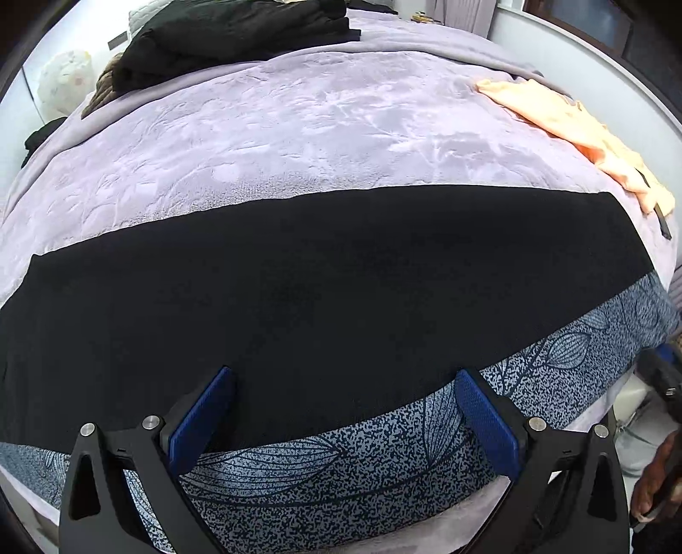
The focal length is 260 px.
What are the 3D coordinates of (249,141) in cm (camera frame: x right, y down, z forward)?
(-8.1, -13.0, 19.3)

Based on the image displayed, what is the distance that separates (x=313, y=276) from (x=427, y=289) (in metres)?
0.057

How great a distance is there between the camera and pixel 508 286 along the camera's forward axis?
13.0 centimetres

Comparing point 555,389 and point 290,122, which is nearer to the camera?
point 555,389

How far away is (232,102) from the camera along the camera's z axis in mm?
242

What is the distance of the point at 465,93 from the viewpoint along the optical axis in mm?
264

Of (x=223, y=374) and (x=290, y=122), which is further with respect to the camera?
(x=290, y=122)

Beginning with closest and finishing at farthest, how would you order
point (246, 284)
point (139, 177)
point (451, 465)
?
point (451, 465) → point (246, 284) → point (139, 177)

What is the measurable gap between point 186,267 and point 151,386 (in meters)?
0.067

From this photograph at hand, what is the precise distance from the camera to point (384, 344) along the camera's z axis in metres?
0.115

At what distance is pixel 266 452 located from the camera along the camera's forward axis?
9.3 cm

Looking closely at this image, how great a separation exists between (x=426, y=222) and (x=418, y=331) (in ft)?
0.209

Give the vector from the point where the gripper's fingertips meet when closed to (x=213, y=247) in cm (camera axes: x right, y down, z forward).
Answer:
(-7.0, -5.9, 0.1)

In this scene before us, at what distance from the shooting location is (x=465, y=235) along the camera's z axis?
0.140m

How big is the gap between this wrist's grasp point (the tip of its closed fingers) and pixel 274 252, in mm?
65

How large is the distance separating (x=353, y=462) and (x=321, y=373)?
0.041m

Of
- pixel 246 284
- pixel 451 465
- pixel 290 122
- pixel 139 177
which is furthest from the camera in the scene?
pixel 290 122

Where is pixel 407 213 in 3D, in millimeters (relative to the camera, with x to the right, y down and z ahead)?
(38, -44, 143)

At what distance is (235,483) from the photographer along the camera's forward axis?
8.5 centimetres

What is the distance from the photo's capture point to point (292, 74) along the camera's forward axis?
0.893ft

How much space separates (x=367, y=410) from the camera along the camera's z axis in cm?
10.3

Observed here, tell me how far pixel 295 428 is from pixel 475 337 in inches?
3.72

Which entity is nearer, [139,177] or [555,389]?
[555,389]

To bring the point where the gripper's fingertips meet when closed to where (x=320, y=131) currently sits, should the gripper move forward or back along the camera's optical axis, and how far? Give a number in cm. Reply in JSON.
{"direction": "forward", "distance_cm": 6.1}

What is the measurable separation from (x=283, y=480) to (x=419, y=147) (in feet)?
0.765

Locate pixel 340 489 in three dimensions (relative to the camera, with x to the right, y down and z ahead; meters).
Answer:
(-0.001, 0.083, 0.087)

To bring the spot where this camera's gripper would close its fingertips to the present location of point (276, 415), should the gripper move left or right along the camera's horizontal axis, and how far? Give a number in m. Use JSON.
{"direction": "left", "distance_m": 0.027}
